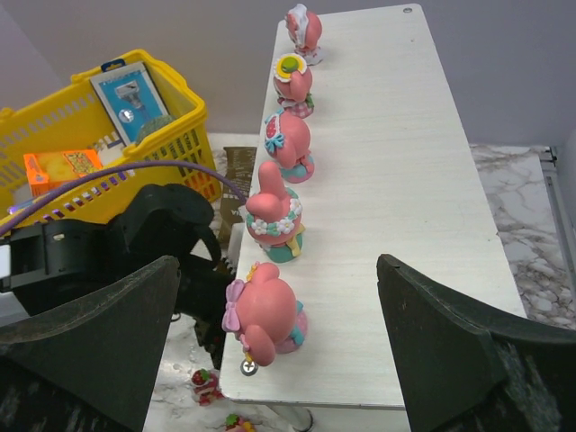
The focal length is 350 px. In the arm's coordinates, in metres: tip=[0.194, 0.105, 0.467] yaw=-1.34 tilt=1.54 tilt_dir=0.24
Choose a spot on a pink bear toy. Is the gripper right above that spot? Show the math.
Pink bear toy: at (265, 315)
Going straight down, the gripper lands at: (308, 348)
Gap right in the image ~ -0.017 m
Gap up in the image ~ 0.002 m
Image right, in the arm's axes = (cos(yaw), sin(yaw)) = (cos(-1.34), sin(-1.34)) = (0.229, -0.973)
Image up, in the arm's axes = (-sin(yaw), cos(yaw)) = (0.973, 0.229)
Move = gap right * image right + gap up * image up = -0.017 * (0.229, -0.973) + 0.002 * (0.973, 0.229) = (-0.002, 0.017) m
Target = tip + move = (0.194, 0.105) + (-0.002, 0.017) = (0.192, 0.122) m
Length of the move = sqrt((-0.002)**2 + 0.017**2) = 0.017 m
Lined up (within 0.02 m)? 0.017 < 0.02, so yes
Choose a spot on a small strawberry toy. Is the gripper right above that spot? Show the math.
Small strawberry toy: at (204, 382)
Going straight down, the gripper lands at: (308, 348)
Gap right in the image ~ -0.185 m
Gap up in the image ~ 0.053 m (as if seen from straight overhead; perspective puts the point's pixel below the landing spot)
Image right, in the arm's axes = (cos(yaw), sin(yaw)) = (cos(-1.34), sin(-1.34)) = (0.229, -0.973)
Image up, in the arm's axes = (-sin(yaw), cos(yaw)) = (0.973, 0.229)
Move = gap right * image right + gap up * image up = -0.185 * (0.229, -0.973) + 0.053 * (0.973, 0.229) = (0.009, 0.192) m
Target = tip + move = (0.194, 0.105) + (0.009, 0.192) = (0.203, 0.297) m
Length of the move = sqrt(0.009**2 + 0.192**2) = 0.192 m
Lined up (within 0.02 m)? 0.192 >= 0.02, so no
